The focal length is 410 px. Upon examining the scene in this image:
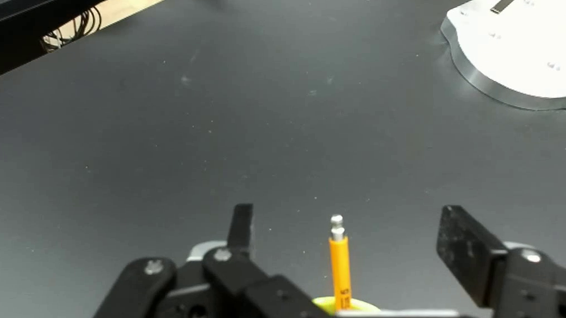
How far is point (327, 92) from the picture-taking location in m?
0.42

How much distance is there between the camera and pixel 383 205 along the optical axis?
0.34 m

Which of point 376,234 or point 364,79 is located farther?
point 364,79

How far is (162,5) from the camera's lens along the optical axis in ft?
1.57

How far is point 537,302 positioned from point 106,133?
0.34 metres

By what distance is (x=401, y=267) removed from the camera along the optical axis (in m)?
0.31

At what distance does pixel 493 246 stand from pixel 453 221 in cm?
2.5

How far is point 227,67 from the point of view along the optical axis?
1.396ft

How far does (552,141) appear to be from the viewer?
407 mm

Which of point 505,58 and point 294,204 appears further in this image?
point 505,58

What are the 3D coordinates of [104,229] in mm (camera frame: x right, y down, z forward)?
(-135, 53, 304)

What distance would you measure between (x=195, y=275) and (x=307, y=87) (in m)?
0.33

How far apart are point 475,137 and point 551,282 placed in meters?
0.32

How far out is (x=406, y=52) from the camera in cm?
47.0

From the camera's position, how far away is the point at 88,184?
0.33 metres

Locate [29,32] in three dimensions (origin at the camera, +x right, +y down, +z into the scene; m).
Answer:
(-0.273, -0.136, 0.442)

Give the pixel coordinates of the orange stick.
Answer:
(339, 268)

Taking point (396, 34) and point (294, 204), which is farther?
point (396, 34)
